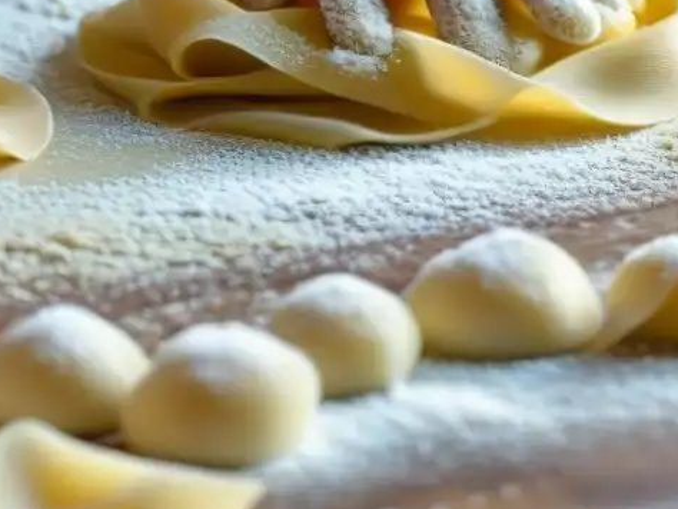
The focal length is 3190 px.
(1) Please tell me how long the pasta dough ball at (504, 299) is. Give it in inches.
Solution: 1.9 inches.
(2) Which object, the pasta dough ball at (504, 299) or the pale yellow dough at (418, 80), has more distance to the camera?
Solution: The pale yellow dough.
